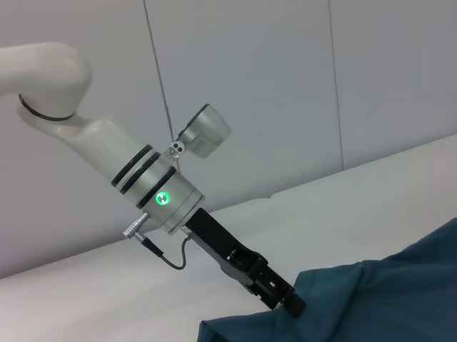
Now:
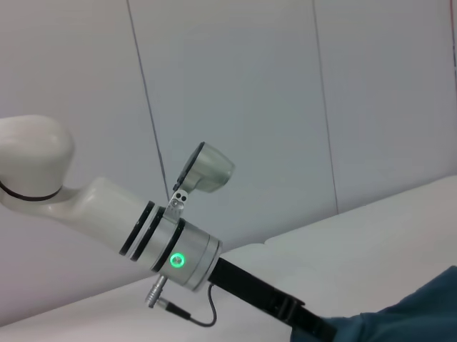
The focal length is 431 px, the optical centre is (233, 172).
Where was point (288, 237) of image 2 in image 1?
[293, 192]
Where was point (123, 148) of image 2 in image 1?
[130, 101]
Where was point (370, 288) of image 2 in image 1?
[373, 239]
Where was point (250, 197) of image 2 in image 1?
[256, 152]
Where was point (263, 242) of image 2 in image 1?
[268, 197]
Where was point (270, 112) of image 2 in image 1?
[278, 67]
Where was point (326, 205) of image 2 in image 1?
[332, 162]
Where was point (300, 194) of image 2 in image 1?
[306, 151]
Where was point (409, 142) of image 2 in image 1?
[417, 99]
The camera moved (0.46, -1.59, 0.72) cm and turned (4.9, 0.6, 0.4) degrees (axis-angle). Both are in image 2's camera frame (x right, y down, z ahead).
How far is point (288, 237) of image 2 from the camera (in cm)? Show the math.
Match in image 1: (293, 192)
Lens distortion: small
Without the rotation = (293, 192) rotated by (-4.9, -0.6, -0.4) degrees = (289, 229)
Shift in y = 229 − 237 = -8 px, too small to triangulate
Estimated depth ≈ 87.6 cm
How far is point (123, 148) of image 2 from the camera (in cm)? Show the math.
Match in image 1: (130, 101)
Lens distortion: small
Without the rotation = (130, 101) rotated by (-4.9, -0.6, -0.4) degrees = (126, 139)
Shift in y = 139 − 148 = -9 px, too small to triangulate
Estimated depth ≈ 76.0 cm
